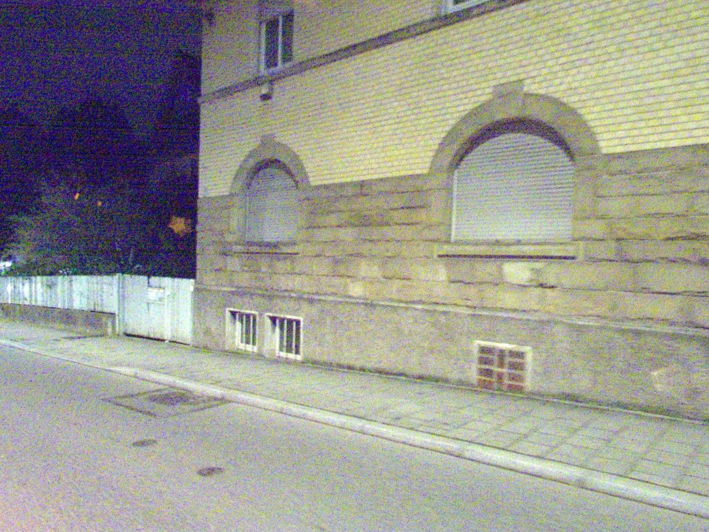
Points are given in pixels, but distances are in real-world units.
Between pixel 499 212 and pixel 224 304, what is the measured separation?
5791 millimetres

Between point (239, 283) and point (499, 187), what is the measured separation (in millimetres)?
5377

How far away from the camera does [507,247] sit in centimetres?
651

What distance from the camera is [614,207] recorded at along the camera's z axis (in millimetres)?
5776

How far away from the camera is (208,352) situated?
10.5 meters

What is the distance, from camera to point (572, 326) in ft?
19.5

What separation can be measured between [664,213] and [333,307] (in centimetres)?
476

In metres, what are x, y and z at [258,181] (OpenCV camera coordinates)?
(-1.81, -1.54, 10.14)

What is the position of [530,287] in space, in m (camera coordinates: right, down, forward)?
(2.09, 0.25, 6.30)

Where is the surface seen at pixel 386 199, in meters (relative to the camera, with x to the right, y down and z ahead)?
(0.47, -0.93, 7.82)

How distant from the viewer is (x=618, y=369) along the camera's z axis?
5610 millimetres

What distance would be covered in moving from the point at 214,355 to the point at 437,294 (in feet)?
16.5

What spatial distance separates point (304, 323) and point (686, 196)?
568cm

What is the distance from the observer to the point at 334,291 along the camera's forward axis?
846 centimetres

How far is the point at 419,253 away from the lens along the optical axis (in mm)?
7456

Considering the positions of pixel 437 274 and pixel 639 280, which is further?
pixel 437 274

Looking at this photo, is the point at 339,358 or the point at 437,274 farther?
the point at 339,358

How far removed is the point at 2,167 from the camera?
28146 mm

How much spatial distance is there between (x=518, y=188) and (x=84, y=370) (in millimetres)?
7492

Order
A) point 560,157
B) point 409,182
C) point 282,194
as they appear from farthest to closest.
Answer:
point 282,194
point 409,182
point 560,157

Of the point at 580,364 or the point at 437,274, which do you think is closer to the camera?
the point at 580,364

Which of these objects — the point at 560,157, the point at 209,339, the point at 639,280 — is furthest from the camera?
the point at 209,339

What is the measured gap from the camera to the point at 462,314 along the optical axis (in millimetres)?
6879
